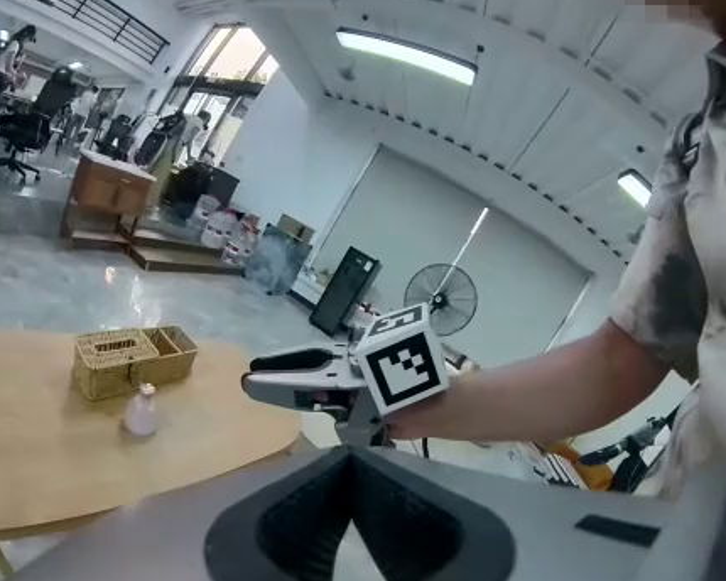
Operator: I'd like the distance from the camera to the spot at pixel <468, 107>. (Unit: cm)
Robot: 235.6 centimetres.
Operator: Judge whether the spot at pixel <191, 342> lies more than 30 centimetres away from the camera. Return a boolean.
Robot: True
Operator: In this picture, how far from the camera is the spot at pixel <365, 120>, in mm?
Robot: 3552 millimetres.
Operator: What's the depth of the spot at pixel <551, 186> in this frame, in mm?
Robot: 2717 millimetres.
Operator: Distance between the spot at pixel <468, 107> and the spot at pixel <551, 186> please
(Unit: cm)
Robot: 140.6 centimetres.
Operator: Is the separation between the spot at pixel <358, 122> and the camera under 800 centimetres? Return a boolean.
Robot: True
